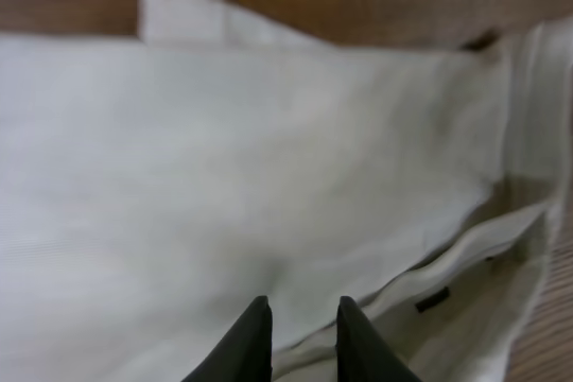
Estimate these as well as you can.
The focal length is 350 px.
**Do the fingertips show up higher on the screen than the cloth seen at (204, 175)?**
No.

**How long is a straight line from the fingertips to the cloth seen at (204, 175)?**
About 7.1 cm.

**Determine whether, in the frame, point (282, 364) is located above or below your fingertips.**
Below.

